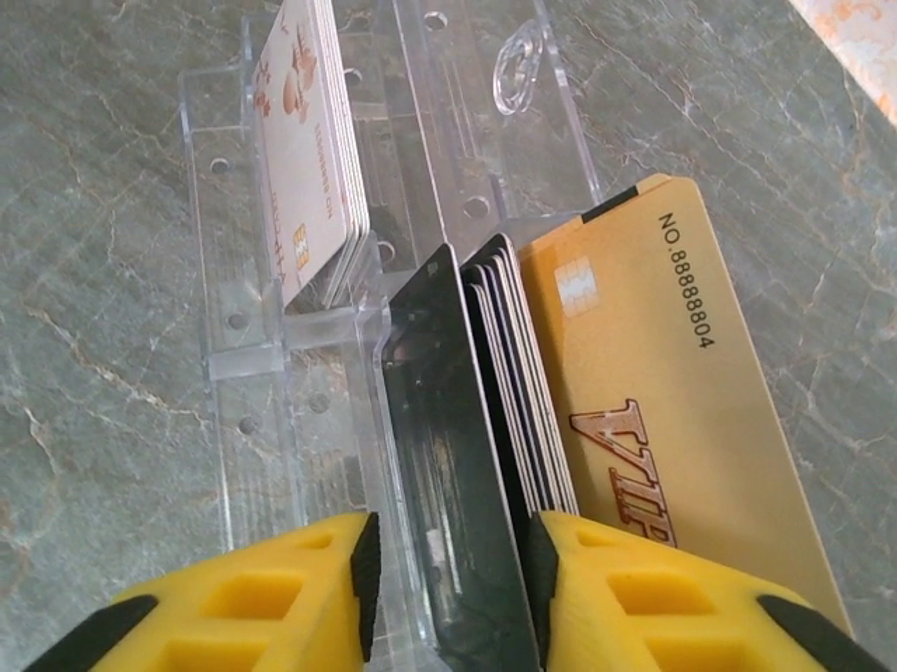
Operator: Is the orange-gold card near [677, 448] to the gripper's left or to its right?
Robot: Right.
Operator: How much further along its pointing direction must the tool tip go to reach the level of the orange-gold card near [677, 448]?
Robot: Something like 8 mm.
